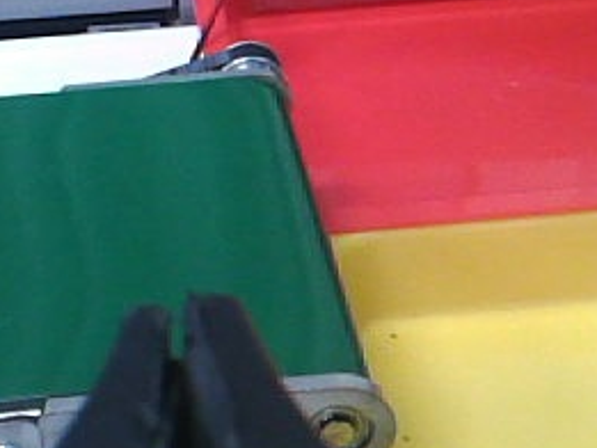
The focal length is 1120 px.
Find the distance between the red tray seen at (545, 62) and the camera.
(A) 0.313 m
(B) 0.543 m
B
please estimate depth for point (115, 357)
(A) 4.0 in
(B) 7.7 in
A
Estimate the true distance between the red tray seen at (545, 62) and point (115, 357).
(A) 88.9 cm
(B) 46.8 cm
B
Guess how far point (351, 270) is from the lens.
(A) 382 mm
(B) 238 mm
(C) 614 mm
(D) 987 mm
A
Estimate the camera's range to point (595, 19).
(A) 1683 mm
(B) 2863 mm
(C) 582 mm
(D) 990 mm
C
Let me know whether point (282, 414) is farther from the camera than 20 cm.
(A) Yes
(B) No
B
